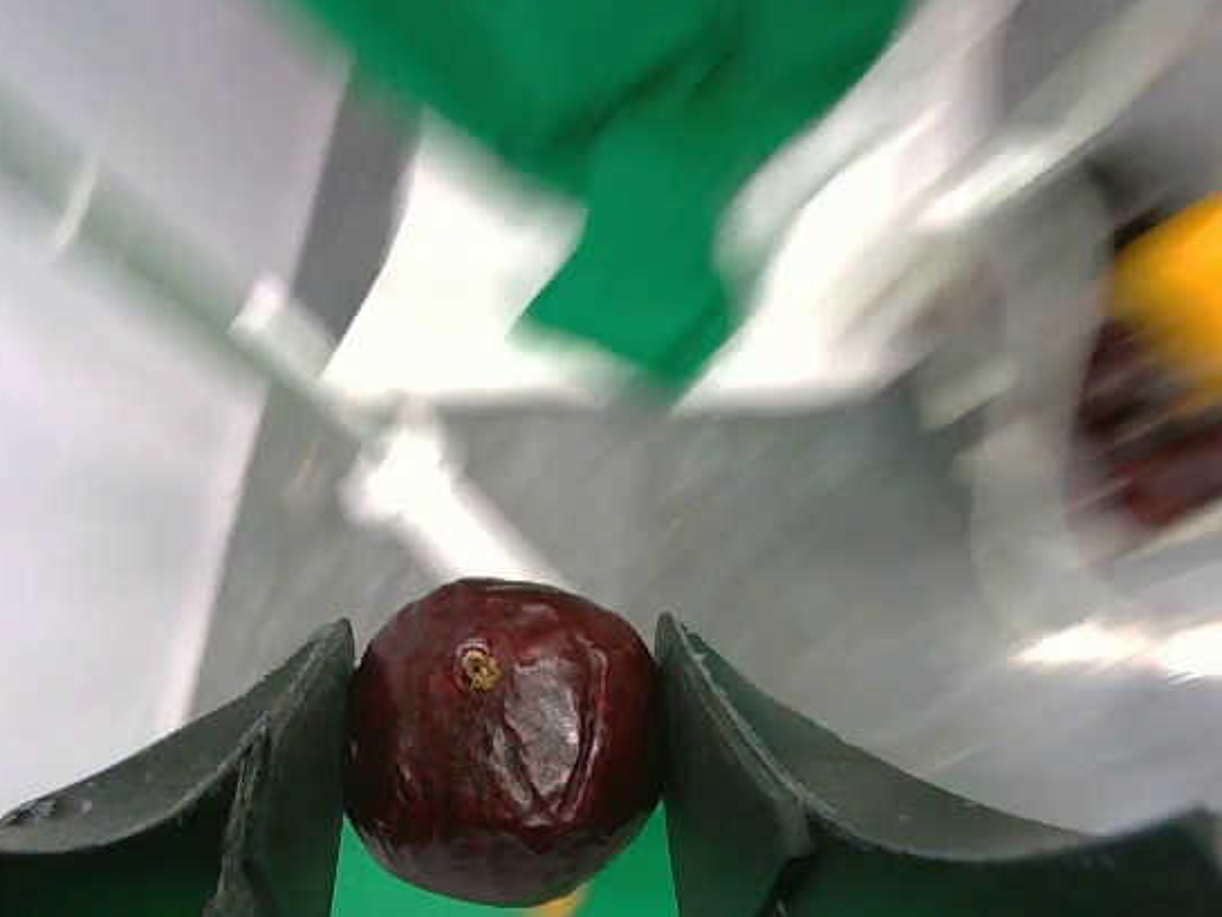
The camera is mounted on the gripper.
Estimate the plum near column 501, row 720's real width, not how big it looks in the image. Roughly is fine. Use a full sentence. The plum near column 501, row 720 has a width of 5 cm.
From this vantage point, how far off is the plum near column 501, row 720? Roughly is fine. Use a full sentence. The depth at the plum near column 501, row 720 is 12 cm.
